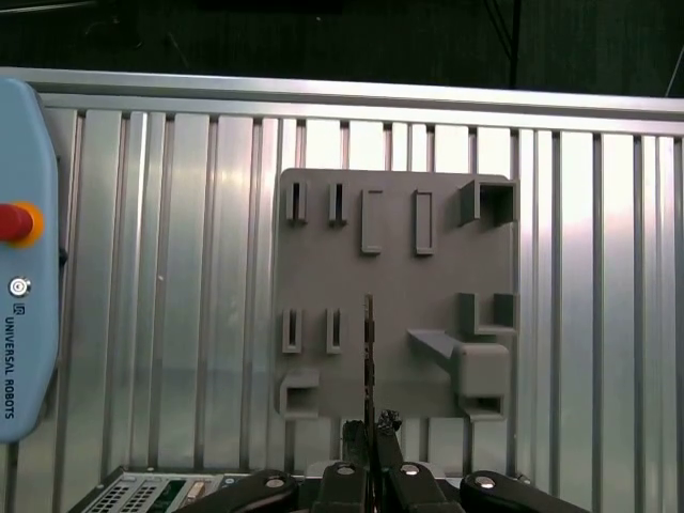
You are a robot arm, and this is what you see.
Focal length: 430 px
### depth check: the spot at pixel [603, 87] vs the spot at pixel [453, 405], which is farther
The spot at pixel [603, 87]

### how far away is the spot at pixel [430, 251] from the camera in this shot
363 millimeters

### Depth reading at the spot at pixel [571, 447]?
376 millimeters

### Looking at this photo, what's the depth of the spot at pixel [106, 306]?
367 millimeters

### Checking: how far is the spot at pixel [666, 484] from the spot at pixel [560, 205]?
269 millimeters

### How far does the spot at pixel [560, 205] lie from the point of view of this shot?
388 millimeters

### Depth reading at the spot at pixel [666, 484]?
379 millimeters

